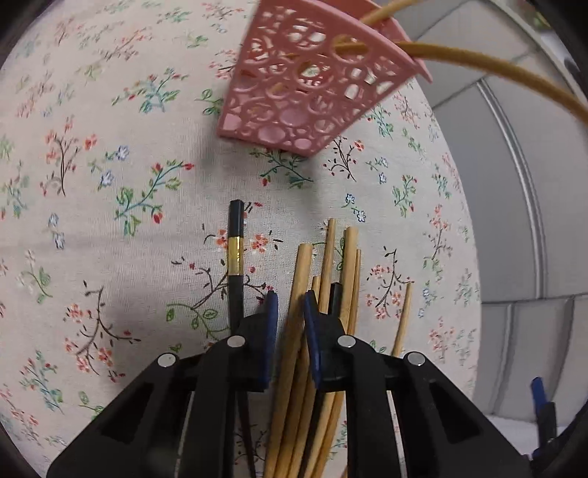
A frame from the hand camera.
Camera distance of the pink perforated holder at (x=301, y=92), in centimetres? Reply in plain English. Answer: Maybe 8.6 cm.
Camera distance of the spot at pixel (x=194, y=254), in centimetres? Reply in plain English. Answer: Maybe 11.0 cm.
Camera distance of the spot at pixel (x=187, y=359), in centimetres? Reply in plain English. Answer: Maybe 6.8 cm.
